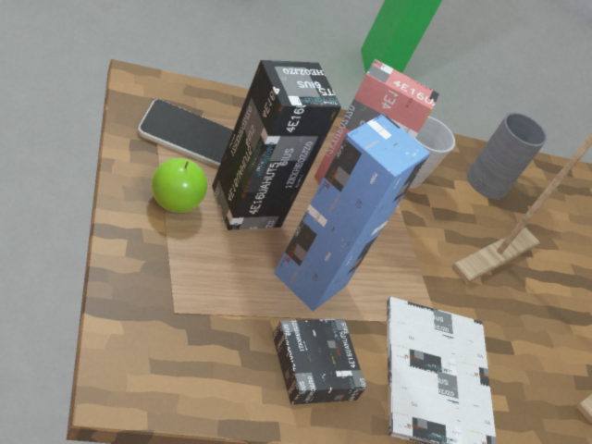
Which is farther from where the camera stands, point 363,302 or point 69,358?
point 69,358

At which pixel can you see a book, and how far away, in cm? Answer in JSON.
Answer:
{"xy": [437, 376], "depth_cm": 94.2}

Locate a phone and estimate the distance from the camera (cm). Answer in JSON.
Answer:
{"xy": [185, 132], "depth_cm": 106.5}

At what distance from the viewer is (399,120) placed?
3.290ft

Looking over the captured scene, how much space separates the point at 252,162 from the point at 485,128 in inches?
83.37

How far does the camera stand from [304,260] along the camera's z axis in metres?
0.927

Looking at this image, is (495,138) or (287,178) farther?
(495,138)

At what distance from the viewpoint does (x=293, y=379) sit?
86.0cm

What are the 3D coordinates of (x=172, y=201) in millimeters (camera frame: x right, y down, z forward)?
(-140, -24, 946)

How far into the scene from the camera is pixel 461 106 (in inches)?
115.57

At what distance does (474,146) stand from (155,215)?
54.3 cm

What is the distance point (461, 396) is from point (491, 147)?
0.388 metres

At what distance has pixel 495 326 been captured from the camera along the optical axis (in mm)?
1040

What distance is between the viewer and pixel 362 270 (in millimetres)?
1023

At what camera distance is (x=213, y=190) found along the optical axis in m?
1.026

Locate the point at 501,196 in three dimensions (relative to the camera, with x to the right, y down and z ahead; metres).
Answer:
(0.298, -0.037, 1.209)

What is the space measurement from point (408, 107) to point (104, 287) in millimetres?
406

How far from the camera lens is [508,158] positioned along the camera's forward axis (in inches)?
45.29

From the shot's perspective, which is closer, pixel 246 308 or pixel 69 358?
pixel 246 308
